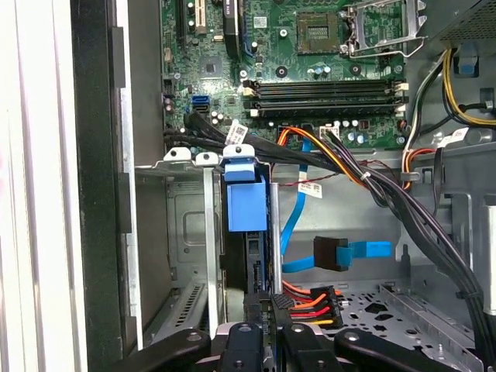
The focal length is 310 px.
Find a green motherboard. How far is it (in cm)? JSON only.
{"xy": [291, 39], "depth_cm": 31.1}
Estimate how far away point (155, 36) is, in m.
0.290
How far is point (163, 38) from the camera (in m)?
0.311
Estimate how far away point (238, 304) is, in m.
0.177
